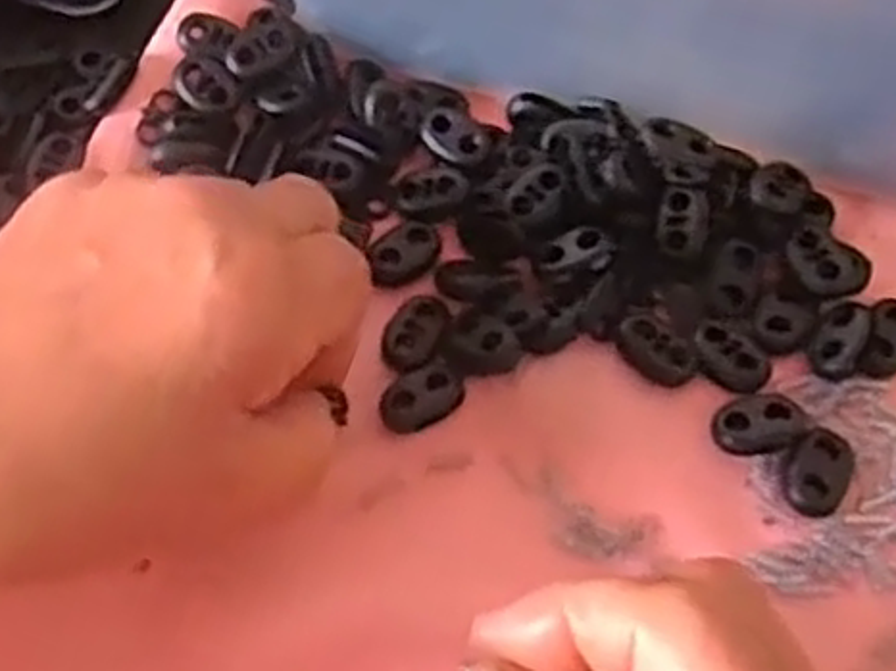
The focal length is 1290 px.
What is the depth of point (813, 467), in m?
0.31
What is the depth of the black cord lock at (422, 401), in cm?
32.5
